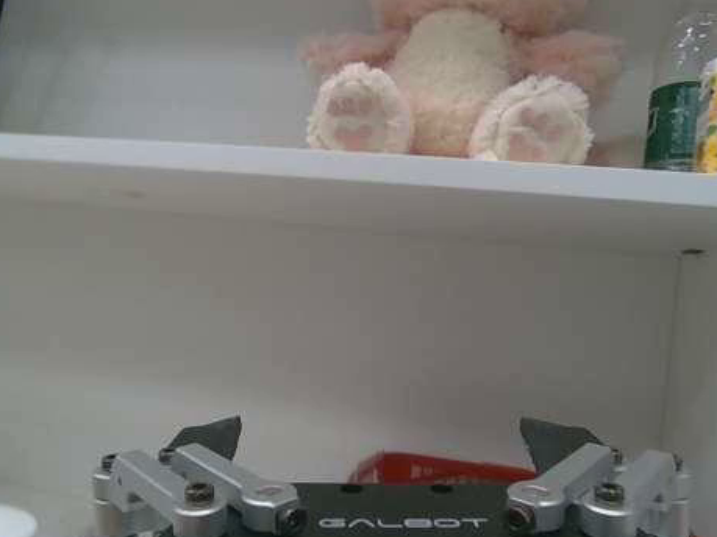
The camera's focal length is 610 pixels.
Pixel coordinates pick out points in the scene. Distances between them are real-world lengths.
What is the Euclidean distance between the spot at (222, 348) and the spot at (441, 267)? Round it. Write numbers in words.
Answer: Twenty-four centimetres
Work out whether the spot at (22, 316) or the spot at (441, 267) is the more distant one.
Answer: The spot at (22, 316)
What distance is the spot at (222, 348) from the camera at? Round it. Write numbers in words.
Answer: Sixty-four centimetres
